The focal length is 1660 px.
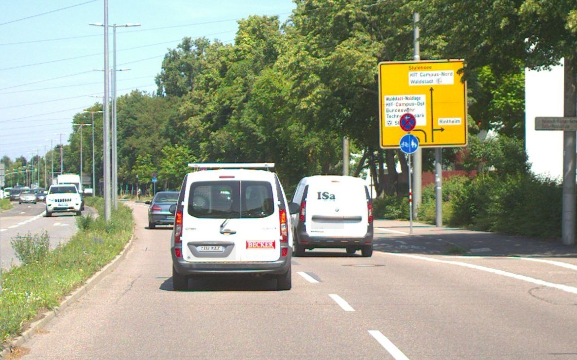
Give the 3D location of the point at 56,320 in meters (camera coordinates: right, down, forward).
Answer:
(-2.45, 1.47, 17.49)

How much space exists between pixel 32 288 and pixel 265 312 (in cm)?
291

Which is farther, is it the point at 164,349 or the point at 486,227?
the point at 486,227

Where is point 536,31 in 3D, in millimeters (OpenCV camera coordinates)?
(5651, -3368, 38190)

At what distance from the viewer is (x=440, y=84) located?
57589 mm

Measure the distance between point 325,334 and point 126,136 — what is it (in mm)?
30043

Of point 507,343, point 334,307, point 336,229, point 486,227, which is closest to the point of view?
point 507,343

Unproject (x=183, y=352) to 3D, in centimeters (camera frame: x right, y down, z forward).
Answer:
(-95, 155, 1495)

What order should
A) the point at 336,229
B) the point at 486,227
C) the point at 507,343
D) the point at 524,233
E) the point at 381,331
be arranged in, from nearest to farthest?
the point at 507,343, the point at 381,331, the point at 336,229, the point at 524,233, the point at 486,227

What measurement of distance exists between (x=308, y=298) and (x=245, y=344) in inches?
248

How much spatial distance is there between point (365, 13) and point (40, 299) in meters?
51.8

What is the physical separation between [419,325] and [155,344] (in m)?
3.68

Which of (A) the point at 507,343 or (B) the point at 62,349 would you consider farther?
(A) the point at 507,343

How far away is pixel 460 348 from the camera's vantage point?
15.6 meters

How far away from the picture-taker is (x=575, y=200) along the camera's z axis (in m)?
44.0

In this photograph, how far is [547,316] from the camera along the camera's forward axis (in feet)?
63.9

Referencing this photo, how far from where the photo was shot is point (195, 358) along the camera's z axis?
14.5m

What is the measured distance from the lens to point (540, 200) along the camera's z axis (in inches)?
1908

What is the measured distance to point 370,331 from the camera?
17411mm

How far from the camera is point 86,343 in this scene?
1561cm

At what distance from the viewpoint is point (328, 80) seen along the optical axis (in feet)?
229

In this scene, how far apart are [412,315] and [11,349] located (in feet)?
22.4
